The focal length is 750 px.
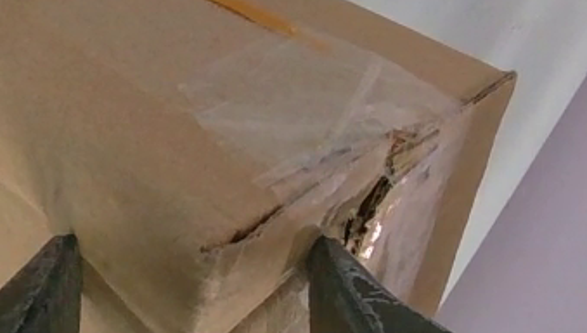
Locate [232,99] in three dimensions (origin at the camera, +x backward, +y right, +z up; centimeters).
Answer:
(-14.5, -1.2, 1.3)

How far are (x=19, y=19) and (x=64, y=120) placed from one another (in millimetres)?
41

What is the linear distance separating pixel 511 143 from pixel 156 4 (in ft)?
1.723

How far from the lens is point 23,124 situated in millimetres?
139

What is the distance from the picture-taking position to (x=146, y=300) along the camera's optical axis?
4.97 inches

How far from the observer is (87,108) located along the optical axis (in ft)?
0.451

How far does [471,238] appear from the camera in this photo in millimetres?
707

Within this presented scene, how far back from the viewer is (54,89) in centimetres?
14.2

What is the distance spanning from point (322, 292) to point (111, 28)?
7.7cm

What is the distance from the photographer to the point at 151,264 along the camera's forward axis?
122mm

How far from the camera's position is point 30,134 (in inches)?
5.41

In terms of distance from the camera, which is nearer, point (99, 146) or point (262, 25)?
point (99, 146)

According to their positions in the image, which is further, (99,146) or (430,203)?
(430,203)

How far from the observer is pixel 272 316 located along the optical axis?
0.449ft

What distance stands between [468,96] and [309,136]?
4.0 cm

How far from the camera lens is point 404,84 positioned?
159 mm

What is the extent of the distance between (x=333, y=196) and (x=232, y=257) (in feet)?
0.081

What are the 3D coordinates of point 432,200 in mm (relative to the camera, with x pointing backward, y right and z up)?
(-165, 29, -7)

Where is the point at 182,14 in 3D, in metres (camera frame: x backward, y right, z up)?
(-0.173, -0.026, 0.036)

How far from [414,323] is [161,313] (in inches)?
1.74
